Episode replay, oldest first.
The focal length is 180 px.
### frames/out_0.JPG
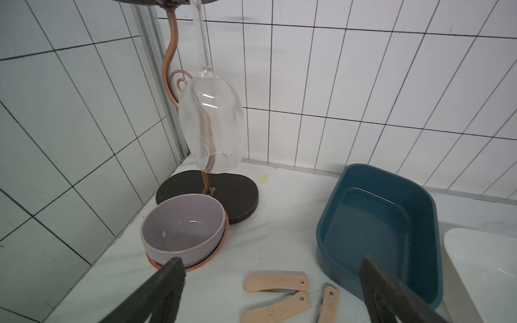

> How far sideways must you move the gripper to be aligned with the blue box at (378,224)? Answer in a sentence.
It's 8.5 in right.
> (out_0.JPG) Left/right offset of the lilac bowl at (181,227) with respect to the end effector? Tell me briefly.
5.6 in left, more or less.
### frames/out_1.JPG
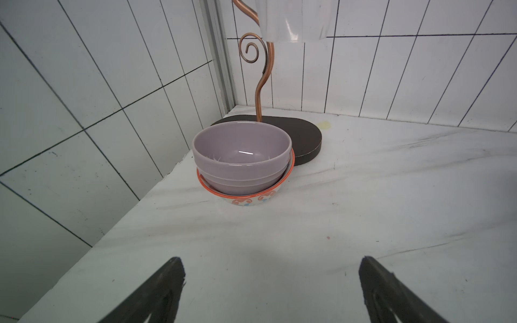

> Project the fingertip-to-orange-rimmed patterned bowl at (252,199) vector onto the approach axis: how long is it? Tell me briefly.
3.7 in in the pointing direction.
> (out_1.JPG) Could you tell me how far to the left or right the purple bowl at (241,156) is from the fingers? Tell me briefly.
Something like 1.4 in left.
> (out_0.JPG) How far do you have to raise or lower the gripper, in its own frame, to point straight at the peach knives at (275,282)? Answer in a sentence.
Go 7.3 in down.
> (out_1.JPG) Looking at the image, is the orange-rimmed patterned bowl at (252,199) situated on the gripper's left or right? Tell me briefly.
Left, as far as I can tell.
